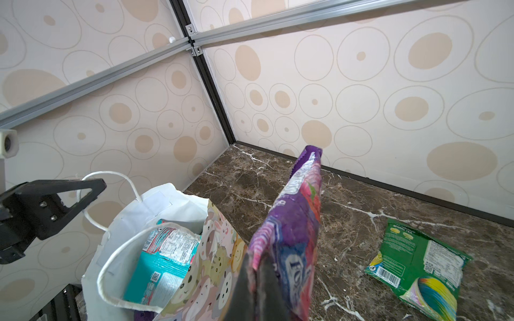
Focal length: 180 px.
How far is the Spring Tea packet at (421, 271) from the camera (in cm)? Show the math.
Real size ≈ 14.4 cm
Edge pixels: (406, 302), (437, 239)
Apparent size = √((437 − 406)² + (302 − 239)²) = 70 px
Distance = focal length × real size / apparent size = 180 × 14.4 / 70 = 37.0 cm
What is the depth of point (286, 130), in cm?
66.9
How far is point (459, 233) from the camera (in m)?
0.393
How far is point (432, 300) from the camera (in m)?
0.311
